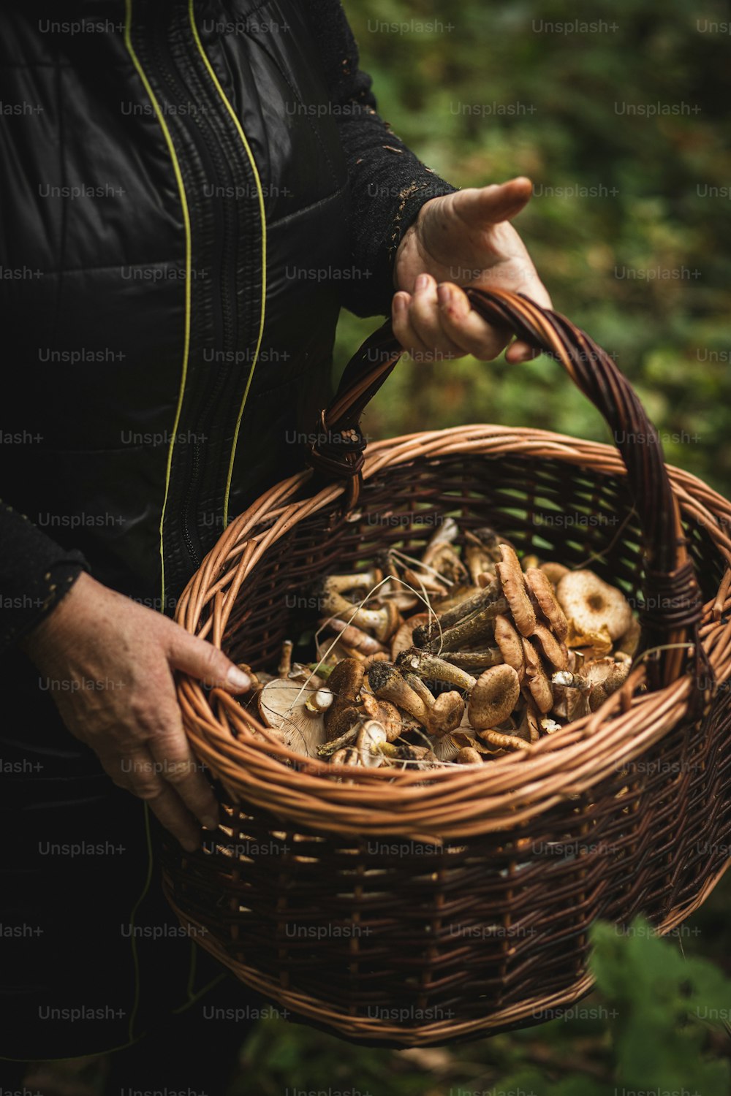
depth to the mushroom @ 515,591: 78.5 cm.
the mushroom stem @ 456,614 distance from lens: 84.3 cm.
depth of the spot at 468,440: 89.1 cm.
the spot at 110,549 camera range: 73.4 cm.
